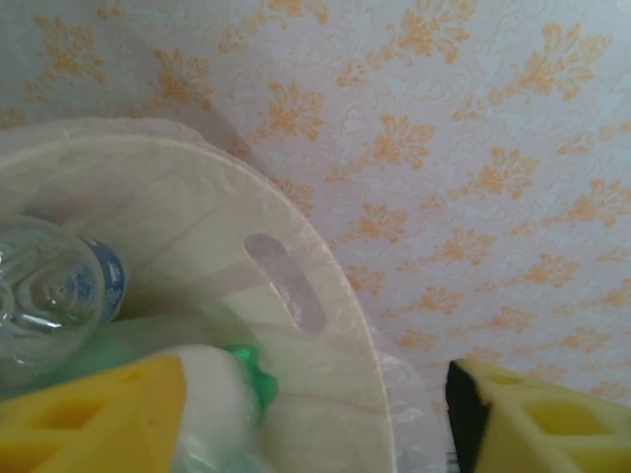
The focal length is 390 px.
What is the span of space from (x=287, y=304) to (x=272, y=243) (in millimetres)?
53

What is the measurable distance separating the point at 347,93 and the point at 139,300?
238 millimetres

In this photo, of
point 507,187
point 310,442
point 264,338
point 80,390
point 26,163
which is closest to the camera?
point 80,390

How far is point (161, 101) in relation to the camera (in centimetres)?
33.5

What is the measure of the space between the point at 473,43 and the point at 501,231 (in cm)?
18.5

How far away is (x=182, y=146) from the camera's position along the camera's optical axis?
0.183 m

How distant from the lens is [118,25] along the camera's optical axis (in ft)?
0.965

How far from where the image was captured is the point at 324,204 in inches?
15.28

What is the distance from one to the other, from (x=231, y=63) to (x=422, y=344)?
0.429 m

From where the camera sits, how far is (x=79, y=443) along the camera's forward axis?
59 mm

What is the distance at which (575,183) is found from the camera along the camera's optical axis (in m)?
0.329

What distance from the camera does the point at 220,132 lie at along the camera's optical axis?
0.348 metres

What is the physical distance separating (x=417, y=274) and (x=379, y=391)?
20.9cm

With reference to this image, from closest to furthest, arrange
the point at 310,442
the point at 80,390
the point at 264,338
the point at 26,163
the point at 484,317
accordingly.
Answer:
1. the point at 80,390
2. the point at 26,163
3. the point at 310,442
4. the point at 264,338
5. the point at 484,317

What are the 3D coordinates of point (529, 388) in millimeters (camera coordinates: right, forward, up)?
(42, 73, -29)

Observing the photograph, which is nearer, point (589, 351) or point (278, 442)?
point (278, 442)

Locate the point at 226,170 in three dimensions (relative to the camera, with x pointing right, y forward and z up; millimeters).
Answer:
(-46, 211, 36)

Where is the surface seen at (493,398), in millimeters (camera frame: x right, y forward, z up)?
(33, 70, -29)

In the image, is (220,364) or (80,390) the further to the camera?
(220,364)

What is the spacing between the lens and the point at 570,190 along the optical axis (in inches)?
13.15

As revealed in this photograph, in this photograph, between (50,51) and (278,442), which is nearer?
(278,442)

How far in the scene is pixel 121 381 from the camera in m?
0.077

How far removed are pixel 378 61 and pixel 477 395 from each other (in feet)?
0.867
